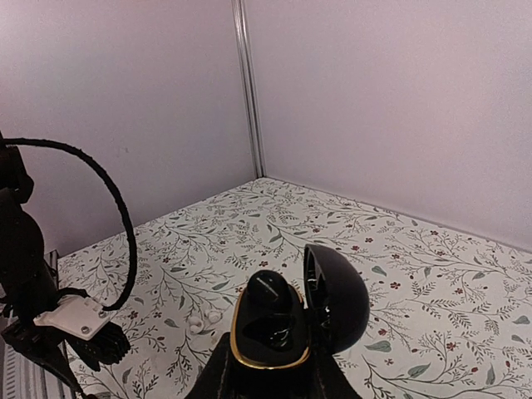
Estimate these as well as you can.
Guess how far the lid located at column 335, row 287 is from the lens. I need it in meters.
About 0.083 m from the camera.

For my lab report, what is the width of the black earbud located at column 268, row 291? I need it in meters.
Around 0.015 m across.

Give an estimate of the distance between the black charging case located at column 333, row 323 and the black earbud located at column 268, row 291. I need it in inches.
I get 1.0 in.

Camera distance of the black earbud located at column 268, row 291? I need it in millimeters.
About 91 mm.

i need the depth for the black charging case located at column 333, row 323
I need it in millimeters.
I'd estimate 76 mm.

